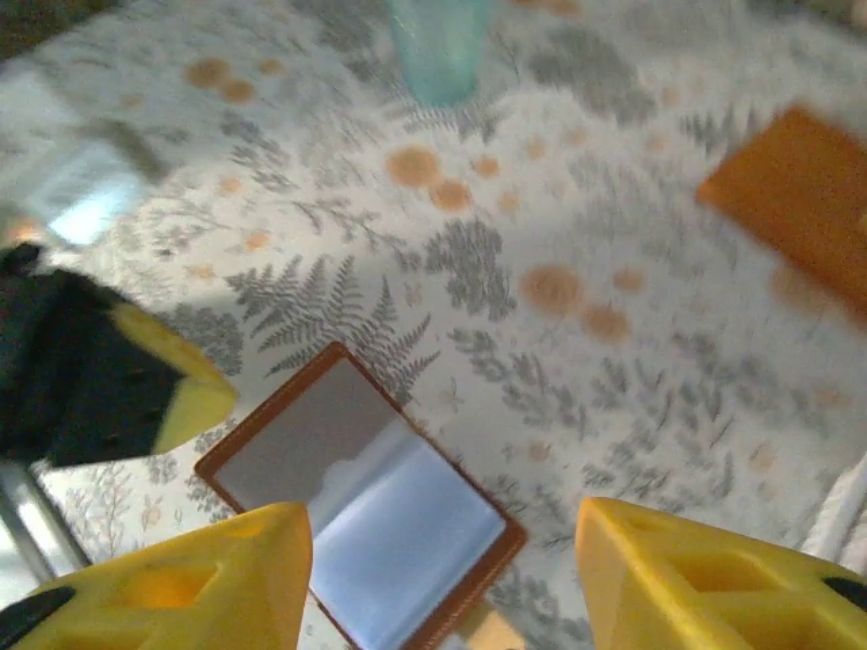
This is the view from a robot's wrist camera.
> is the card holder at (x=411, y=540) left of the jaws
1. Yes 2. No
1
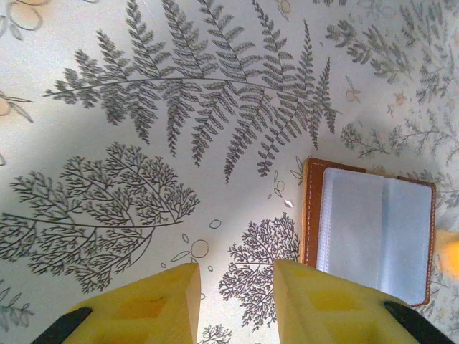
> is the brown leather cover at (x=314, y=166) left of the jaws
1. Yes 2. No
2
